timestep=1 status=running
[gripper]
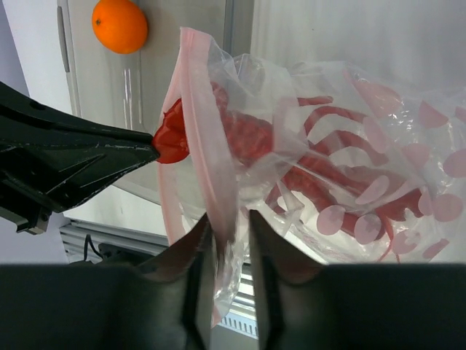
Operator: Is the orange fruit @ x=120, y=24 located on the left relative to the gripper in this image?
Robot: yep
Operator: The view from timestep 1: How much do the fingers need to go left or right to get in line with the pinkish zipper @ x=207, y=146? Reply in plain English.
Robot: The sideways correction needed to align the end effector with the pinkish zipper @ x=207, y=146 is 12 mm to the left.
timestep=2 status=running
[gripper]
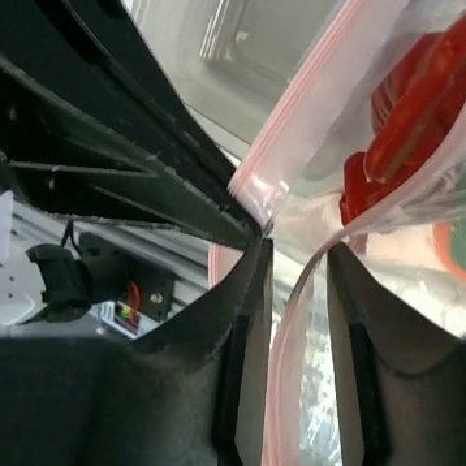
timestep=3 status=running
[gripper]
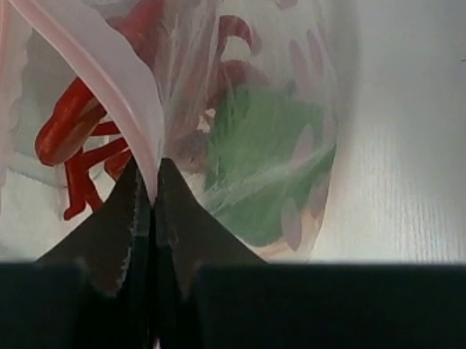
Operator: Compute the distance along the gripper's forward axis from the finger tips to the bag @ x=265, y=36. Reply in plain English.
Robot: Counting only the direction the gripper points, the bag @ x=265, y=36 is ahead of the jaw tips by 213 mm.
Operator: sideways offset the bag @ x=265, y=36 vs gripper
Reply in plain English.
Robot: To line the gripper up with the bag @ x=265, y=36, it needs to move 81 mm to the right.
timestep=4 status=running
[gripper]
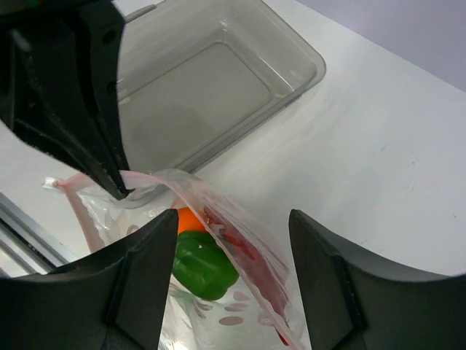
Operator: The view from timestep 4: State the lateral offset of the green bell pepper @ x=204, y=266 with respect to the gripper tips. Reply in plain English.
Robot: The side-to-side move that centers the gripper on the green bell pepper @ x=204, y=266 is 35 mm to the left.
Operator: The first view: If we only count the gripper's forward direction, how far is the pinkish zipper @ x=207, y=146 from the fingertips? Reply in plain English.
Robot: Moving straight along its axis, the tool tip reaches the level of the pinkish zipper @ x=207, y=146 after 18 mm.
